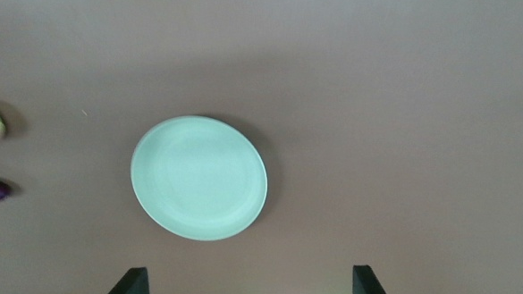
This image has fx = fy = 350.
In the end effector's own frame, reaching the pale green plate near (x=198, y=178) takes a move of 11.0 cm left, 4.2 cm down and 41.3 cm forward.
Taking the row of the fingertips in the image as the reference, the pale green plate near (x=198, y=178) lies above it.
